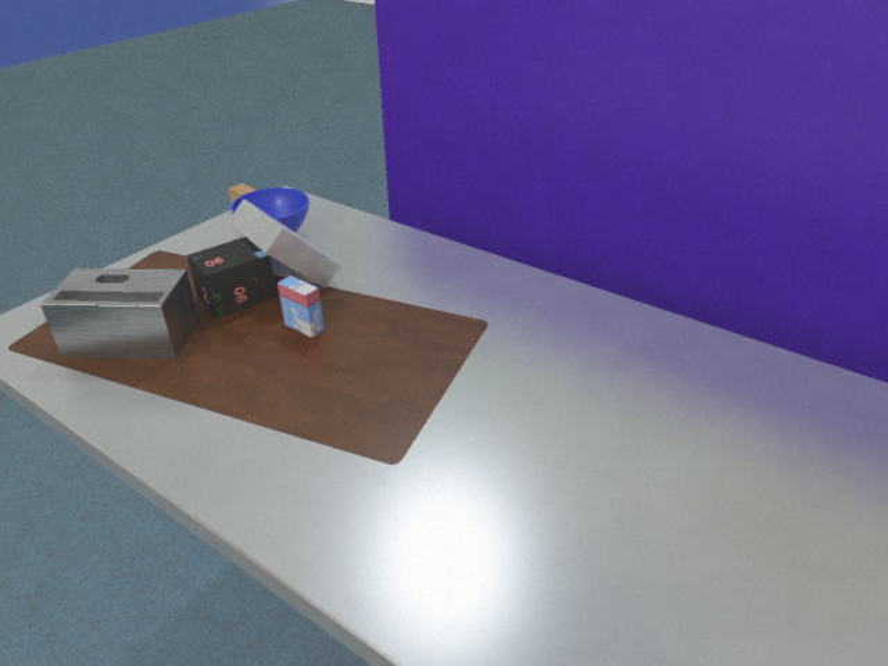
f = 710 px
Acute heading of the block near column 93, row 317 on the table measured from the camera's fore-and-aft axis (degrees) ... 86
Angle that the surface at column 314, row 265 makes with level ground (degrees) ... 90
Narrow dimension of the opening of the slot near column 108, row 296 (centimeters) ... 2.0
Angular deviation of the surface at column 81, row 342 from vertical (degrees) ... 0
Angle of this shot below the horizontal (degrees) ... 35
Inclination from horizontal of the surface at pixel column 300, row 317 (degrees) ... 90
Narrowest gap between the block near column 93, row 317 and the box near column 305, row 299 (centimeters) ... 10.6
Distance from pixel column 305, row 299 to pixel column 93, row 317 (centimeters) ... 22.7
